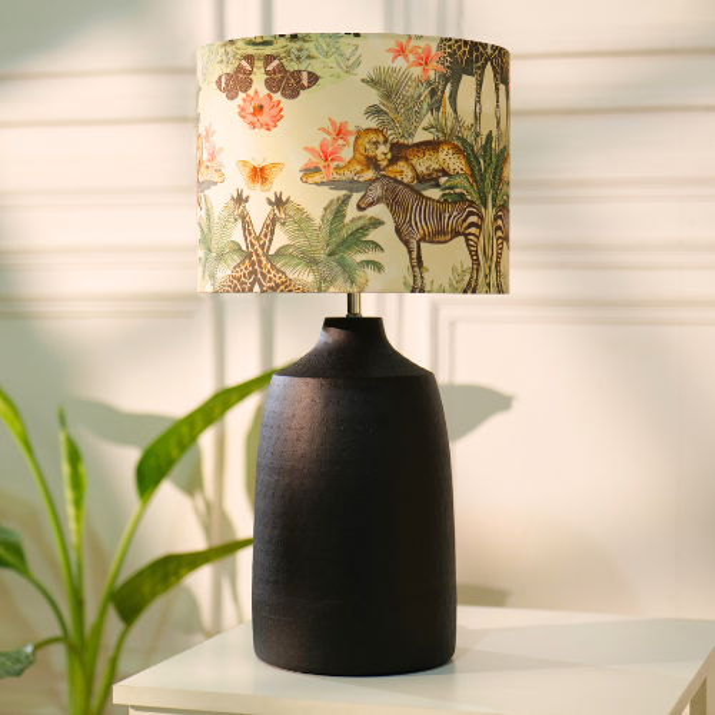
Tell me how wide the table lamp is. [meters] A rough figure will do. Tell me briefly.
Roughly 0.3 m.
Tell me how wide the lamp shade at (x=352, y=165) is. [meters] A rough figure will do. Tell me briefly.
Roughly 0.3 m.
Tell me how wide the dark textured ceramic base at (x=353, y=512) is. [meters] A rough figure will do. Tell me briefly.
Roughly 0.2 m.
